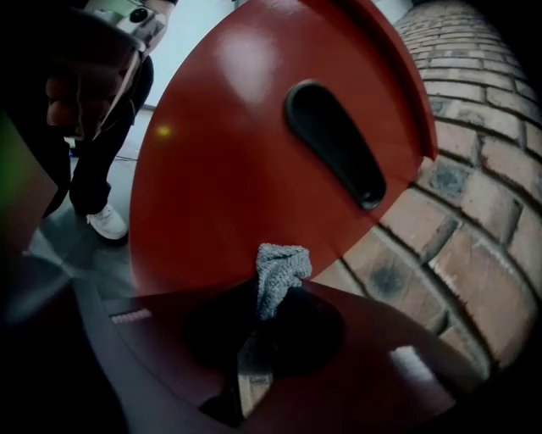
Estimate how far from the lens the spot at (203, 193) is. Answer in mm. 91 millimetres.
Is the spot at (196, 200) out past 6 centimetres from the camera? Yes.
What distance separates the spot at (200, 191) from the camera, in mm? 90 millimetres.
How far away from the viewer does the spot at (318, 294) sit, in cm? 5.4 centimetres.
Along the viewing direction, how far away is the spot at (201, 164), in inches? 3.4 inches.
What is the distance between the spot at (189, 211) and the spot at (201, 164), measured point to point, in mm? 37 millimetres.
